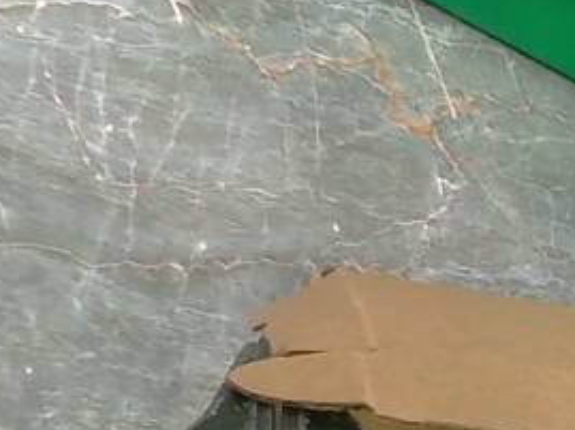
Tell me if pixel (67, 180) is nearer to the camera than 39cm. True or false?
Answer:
true
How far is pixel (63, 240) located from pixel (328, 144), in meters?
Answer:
0.082m
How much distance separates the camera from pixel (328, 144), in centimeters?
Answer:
24.9cm
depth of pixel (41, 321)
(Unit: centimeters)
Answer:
20.8cm
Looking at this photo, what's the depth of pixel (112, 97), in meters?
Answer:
0.235m
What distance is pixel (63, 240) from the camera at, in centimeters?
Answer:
21.7cm
